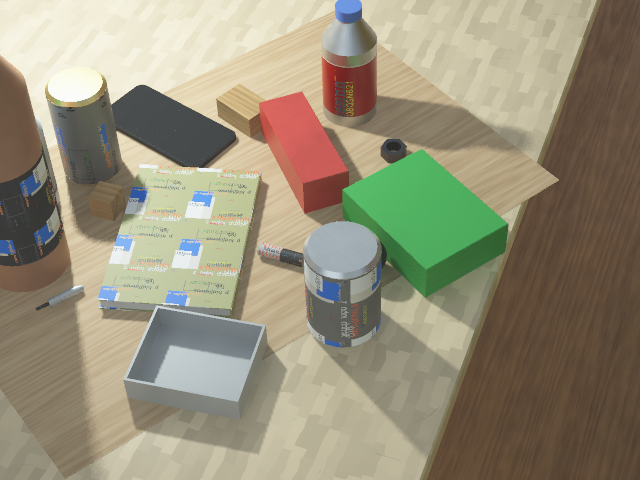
Find the depth of the box seen at (426, 221).
(A) 1.932 m (B) 4.529 m (C) 1.262 m (D) 2.958 m
C
Find the depth of the book seen at (182, 240).
(A) 1.294 m (B) 0.630 m
A
Find the depth of the spot at (226, 458).
(A) 2.165 m (B) 1.123 m (C) 4.175 m (D) 8.050 m
B
Find the depth of the can seen at (84, 125).
(A) 1.308 m (B) 2.319 m
A
